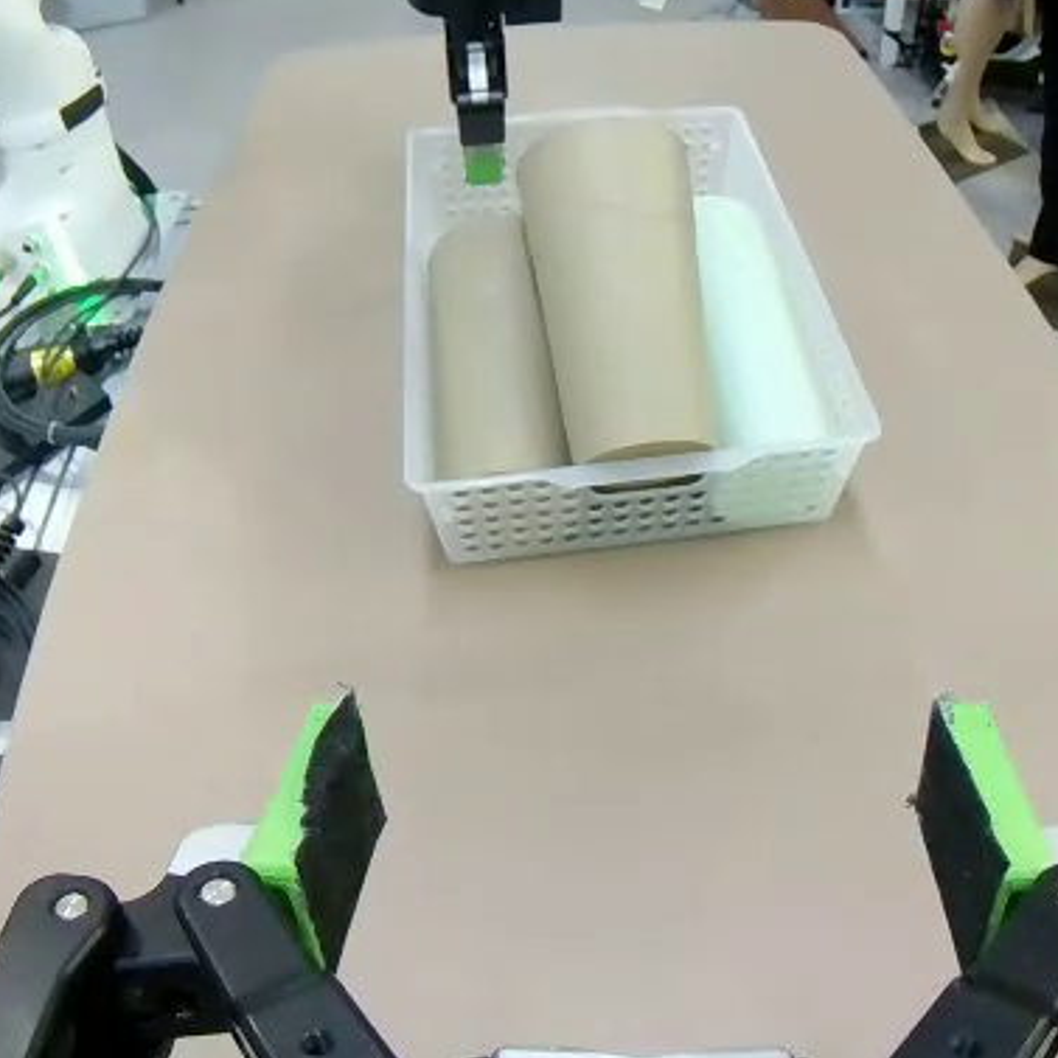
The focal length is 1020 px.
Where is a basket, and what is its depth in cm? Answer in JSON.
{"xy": [568, 509], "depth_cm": 45.9}
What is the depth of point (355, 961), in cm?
34.2
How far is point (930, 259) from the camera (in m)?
0.681
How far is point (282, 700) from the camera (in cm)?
42.7
